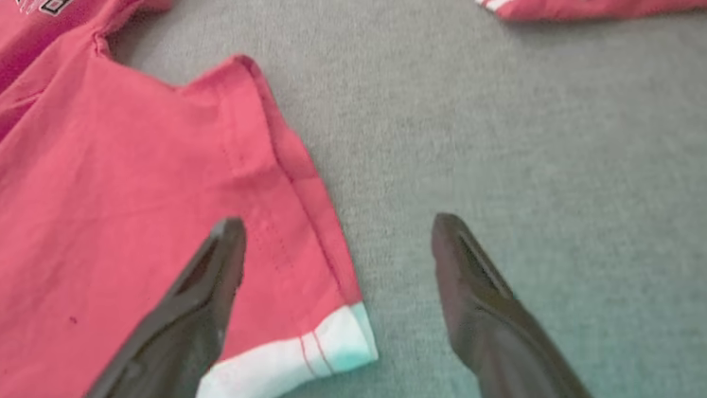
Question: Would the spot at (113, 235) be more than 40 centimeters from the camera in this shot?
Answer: No

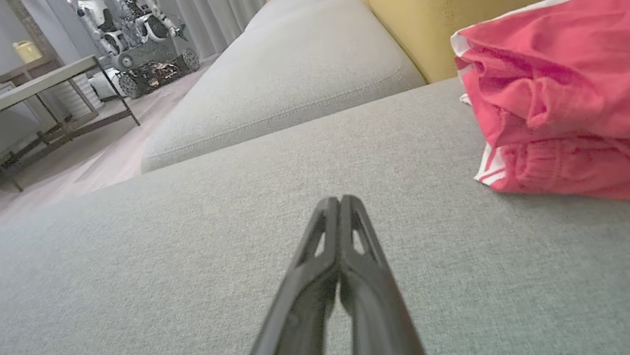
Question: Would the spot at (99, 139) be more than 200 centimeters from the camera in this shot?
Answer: Yes

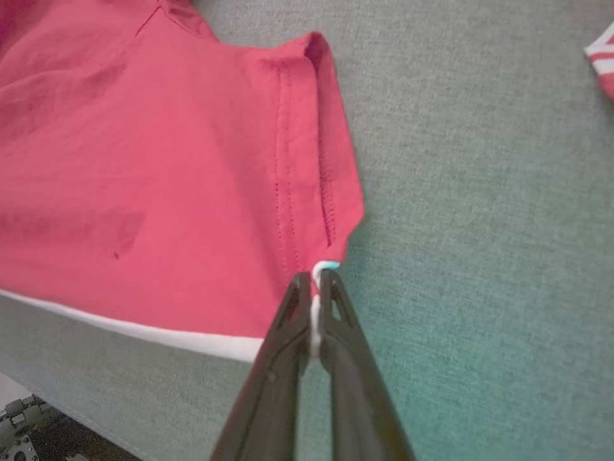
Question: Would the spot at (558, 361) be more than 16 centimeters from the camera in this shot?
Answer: No

